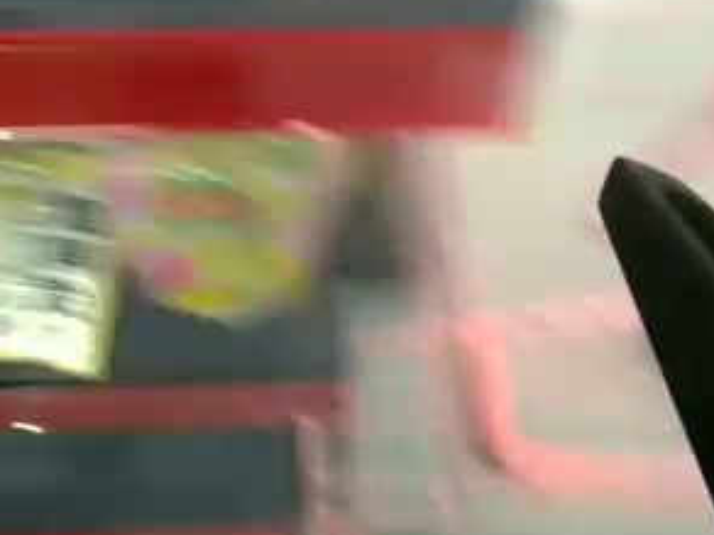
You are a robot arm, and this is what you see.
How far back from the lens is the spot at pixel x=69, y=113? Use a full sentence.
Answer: The range from the camera to the spot at pixel x=69, y=113 is 25.3 cm.
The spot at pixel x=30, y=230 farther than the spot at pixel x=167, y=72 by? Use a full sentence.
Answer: How much farther the spot at pixel x=30, y=230 is than the spot at pixel x=167, y=72 from the camera: 36.1 cm.
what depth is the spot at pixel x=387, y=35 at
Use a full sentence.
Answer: The spot at pixel x=387, y=35 sits 26.3 cm from the camera.
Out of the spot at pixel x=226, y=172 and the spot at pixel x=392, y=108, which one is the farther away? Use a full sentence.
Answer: In terms of distance to the camera, between the spot at pixel x=226, y=172 and the spot at pixel x=392, y=108 the larger belongs to the spot at pixel x=226, y=172.
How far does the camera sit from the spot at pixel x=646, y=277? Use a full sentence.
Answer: The camera sees the spot at pixel x=646, y=277 at a depth of 12.2 cm.
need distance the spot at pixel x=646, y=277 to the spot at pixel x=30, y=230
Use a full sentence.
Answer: From the spot at pixel x=646, y=277 to the spot at pixel x=30, y=230 it is 57.7 cm.
